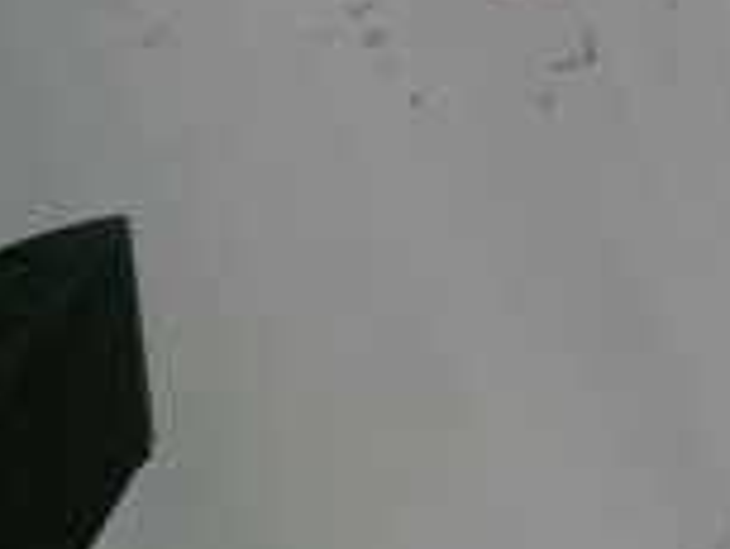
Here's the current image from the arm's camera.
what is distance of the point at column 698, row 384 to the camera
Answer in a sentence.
The estimated depth of the point at column 698, row 384 from the camera is 32.6 centimeters.
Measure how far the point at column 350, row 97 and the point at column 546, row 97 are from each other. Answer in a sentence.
The Euclidean distance from the point at column 350, row 97 to the point at column 546, row 97 measures 6.2 centimeters.
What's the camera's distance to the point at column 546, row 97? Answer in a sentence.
In camera coordinates, the point at column 546, row 97 has a depth of 32.3 centimeters.
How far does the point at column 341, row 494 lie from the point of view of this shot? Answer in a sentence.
The point at column 341, row 494 lies at roughly 33.4 centimeters from the camera.
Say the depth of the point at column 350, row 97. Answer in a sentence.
The distance between the camera and the point at column 350, row 97 comes out to 32.6 centimeters.
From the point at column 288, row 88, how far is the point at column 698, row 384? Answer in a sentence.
The Euclidean distance from the point at column 288, row 88 to the point at column 698, row 384 measures 16.1 centimeters.
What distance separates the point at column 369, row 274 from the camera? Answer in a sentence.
As far as I can tell, the point at column 369, row 274 is 32.9 centimeters from the camera.
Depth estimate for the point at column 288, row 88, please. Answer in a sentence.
The point at column 288, row 88 sits 32.6 centimeters from the camera.
